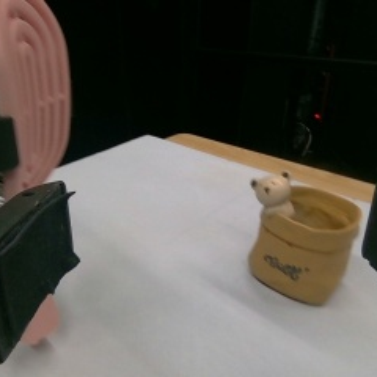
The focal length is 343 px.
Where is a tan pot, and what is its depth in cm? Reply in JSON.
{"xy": [305, 252], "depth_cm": 26.3}
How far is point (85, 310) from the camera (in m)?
0.286
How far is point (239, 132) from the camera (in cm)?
151.6
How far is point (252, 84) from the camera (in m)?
1.443
